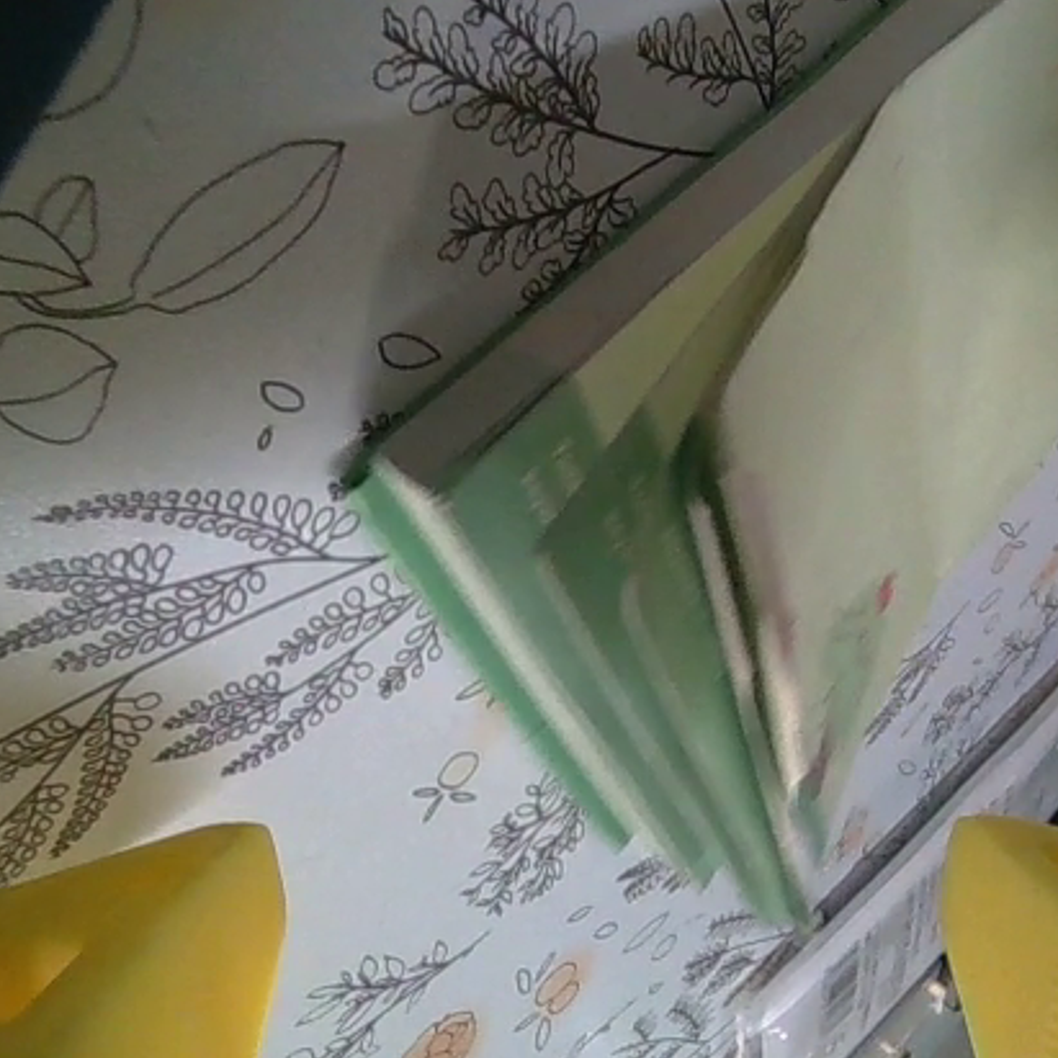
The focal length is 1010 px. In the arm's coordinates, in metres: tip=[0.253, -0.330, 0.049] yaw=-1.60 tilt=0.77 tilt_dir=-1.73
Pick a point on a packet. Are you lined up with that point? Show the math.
Packet: at (925, 395)
Going straight down, the gripper lands at: (409, 692)
Gap right in the image: about 0.073 m
Gap up in the image: about 0.019 m
Image right, in the arm's axes = (cos(yaw), sin(yaw)) = (cos(-1.60), sin(-1.60)) = (-0.029, -1.000)
Image up, in the arm's axes = (-sin(yaw), cos(yaw)) = (1.000, -0.029)
Move = gap right * image right + gap up * image up = 0.073 * (-0.029, -1.000) + 0.019 * (1.000, -0.029) = (0.017, -0.074) m
Goal = tip + move = (0.253, -0.330) + (0.017, -0.074) = (0.270, -0.404) m
Distance to move = sqrt(0.017^2 + (-0.074)^2) = 0.076 m
Lined up (within 0.02 m)? 0.076 >= 0.02, so no
